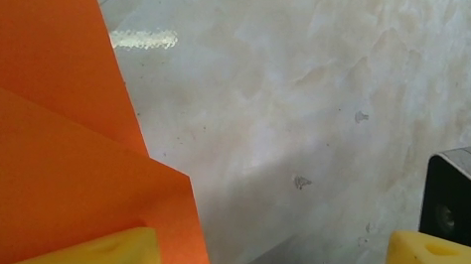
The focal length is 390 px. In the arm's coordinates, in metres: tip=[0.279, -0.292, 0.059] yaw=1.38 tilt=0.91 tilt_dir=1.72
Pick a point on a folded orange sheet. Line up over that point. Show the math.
Folded orange sheet: at (49, 151)
Going straight down, the gripper lands at: (166, 198)
Offset right in the image ≈ -0.037 m
Offset up in the image ≈ 0.027 m
Image right, in the arm's axes = (cos(yaw), sin(yaw)) = (cos(1.38), sin(1.38)) = (0.190, 0.982)
Image up, in the arm's axes = (-sin(yaw), cos(yaw)) = (-0.982, 0.190)
Move = offset right * image right + offset up * image up = -0.037 * (0.190, 0.982) + 0.027 * (-0.982, 0.190) = (-0.034, -0.031) m
Target = tip + move = (0.279, -0.292) + (-0.034, -0.031) = (0.245, -0.323) m
Length of the move = sqrt((-0.034)^2 + (-0.031)^2) = 0.046 m
Already lined up (within 0.02 m)? 0.046 >= 0.02, so no
